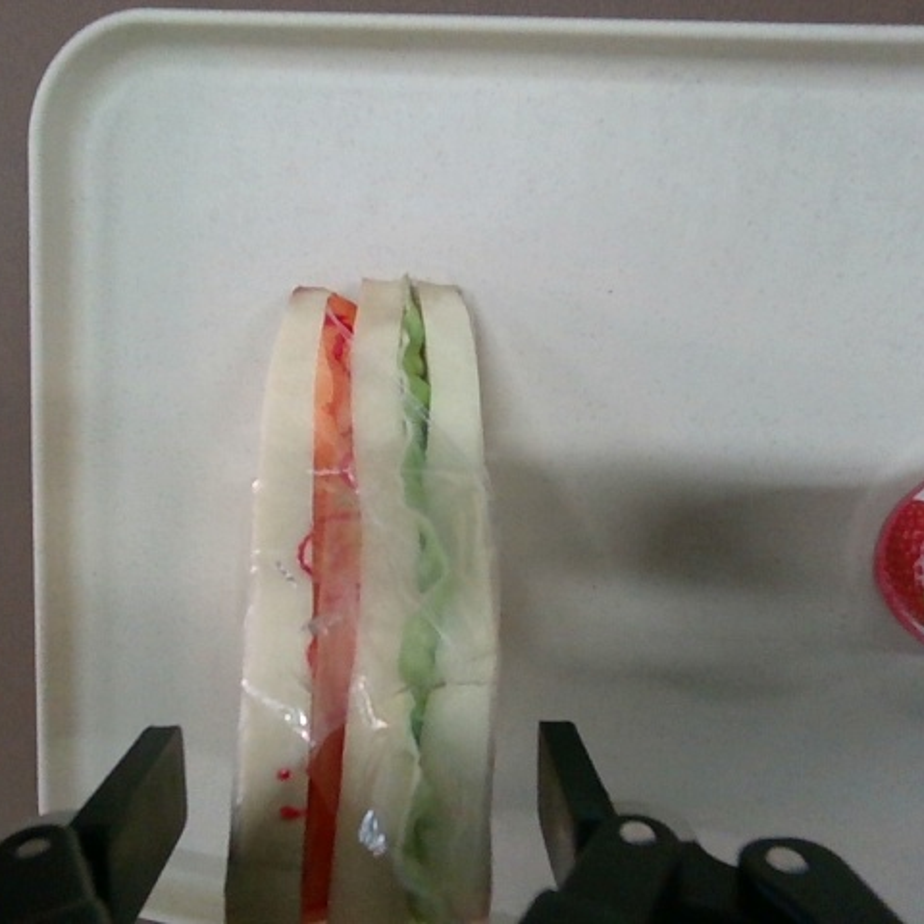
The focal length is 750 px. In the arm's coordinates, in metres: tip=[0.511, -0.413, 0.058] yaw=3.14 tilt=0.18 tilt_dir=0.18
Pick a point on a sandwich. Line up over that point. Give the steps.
Sandwich: pixel (364, 638)
Going straight down, the gripper lands at: (354, 711)
Error right in the picture ≈ 0.009 m
Error up in the picture ≈ 0.031 m
Picture right, in the arm's axes = (cos(yaw), sin(yaw)) = (cos(3.14), sin(3.14)) = (-1.000, 0.002)
Picture up, in the arm's axes = (-sin(yaw), cos(yaw)) = (-0.002, -1.000)
Move = error right × picture right + error up × picture up = 0.009 × (-1.000, 0.002) + 0.031 × (-0.002, -1.000) = (-0.009, -0.031) m
Goal = tip + move = (0.511, -0.413) + (-0.009, -0.031) = (0.502, -0.444) m
Length of the move = √((-0.009)² + (-0.031)²) = 0.032 m
Lined up to begin with (within 0.02 m)? 0.032 ≥ 0.02, so no
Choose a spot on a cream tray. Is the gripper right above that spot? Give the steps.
Cream tray: pixel (676, 231)
Going straight down, the gripper lands at: (354, 711)
Error right in the picture ≈ 0.070 m
Error up in the picture ≈ 0.105 m
Picture right, in the arm's axes = (cos(yaw), sin(yaw)) = (cos(3.14), sin(3.14)) = (-1.000, 0.002)
Picture up, in the arm's axes = (-sin(yaw), cos(yaw)) = (-0.002, -1.000)
Move = error right × picture right + error up × picture up = 0.070 × (-1.000, 0.002) + 0.105 × (-0.002, -1.000) = (-0.070, -0.105) m
Goal = tip + move = (0.511, -0.413) + (-0.070, -0.105) = (0.441, -0.518) m
Length of the move = √((-0.070)² + (-0.105)²) = 0.126 m
Lined up (within 0.02 m)? 0.126 ≥ 0.02, so no
